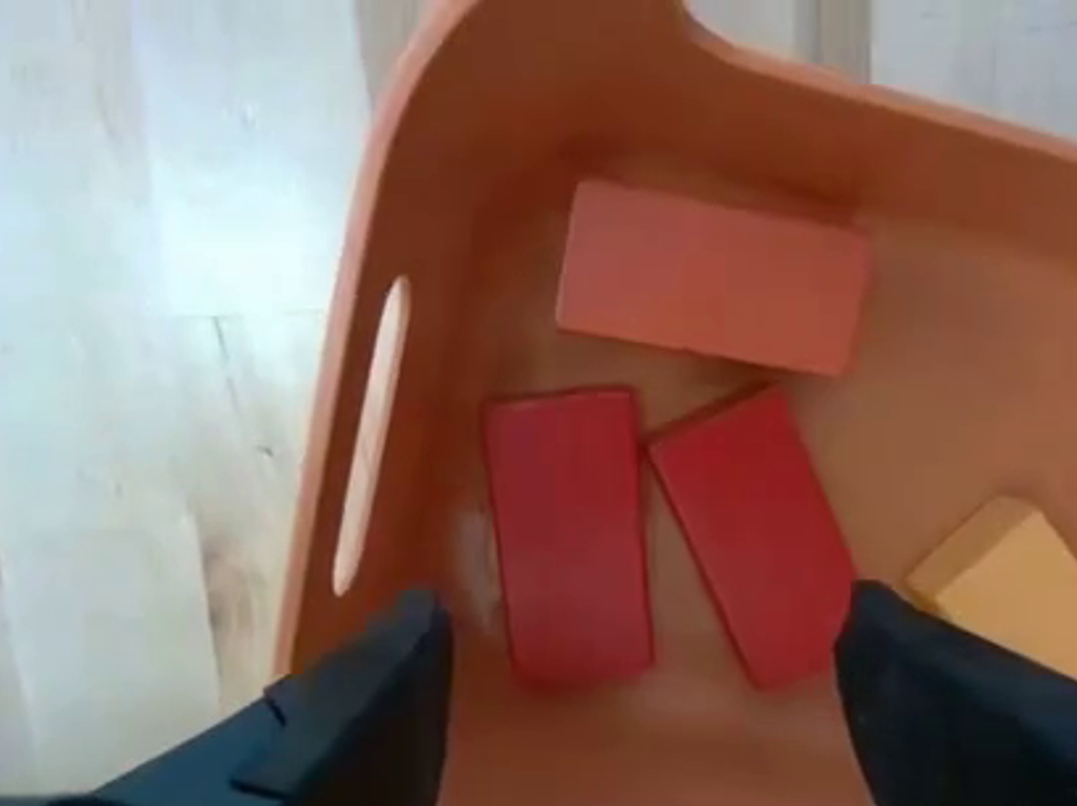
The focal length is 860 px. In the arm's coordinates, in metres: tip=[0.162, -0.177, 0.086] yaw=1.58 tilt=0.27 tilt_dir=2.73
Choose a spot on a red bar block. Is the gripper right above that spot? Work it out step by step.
Red bar block: pixel (559, 435)
Where the gripper would land: (573, 535)
Error right in the picture ≈ -0.004 m
Error up in the picture ≈ 0.021 m
Picture right, in the arm's axes = (cos(yaw), sin(yaw)) = (cos(1.58), sin(1.58)) = (-0.009, 1.000)
Picture up, in the arm's axes = (-sin(yaw), cos(yaw)) = (-1.000, -0.009)
Move = error right × picture right + error up × picture up = -0.004 × (-0.009, 1.000) + 0.021 × (-1.000, -0.009) = (-0.021, -0.004) m
New position = tip + move = (0.162, -0.177) + (-0.021, -0.004) = (0.141, -0.181) m
Length of the move = √((-0.021)² + (-0.004)²) = 0.021 m
Lined up (within 0.02 m)? 0.021 ≥ 0.02, so no
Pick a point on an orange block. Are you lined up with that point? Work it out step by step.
Orange block: pixel (699, 277)
Where the gripper would land: (573, 535)
Error right in the picture ≈ 0.024 m
Error up in the picture ≈ 0.053 m
Picture right, in the arm's axes = (cos(yaw), sin(yaw)) = (cos(1.58), sin(1.58)) = (-0.009, 1.000)
Picture up, in the arm's axes = (-sin(yaw), cos(yaw)) = (-1.000, -0.009)
Move = error right × picture right + error up × picture up = 0.024 × (-0.009, 1.000) + 0.053 × (-1.000, -0.009) = (-0.053, 0.024) m
New position = tip + move = (0.162, -0.177) + (-0.053, 0.024) = (0.109, -0.153) m
Length of the move = √((-0.053)² + 0.024²) = 0.058 m
Lined up (within 0.02 m)? 0.058 ≥ 0.02, so no
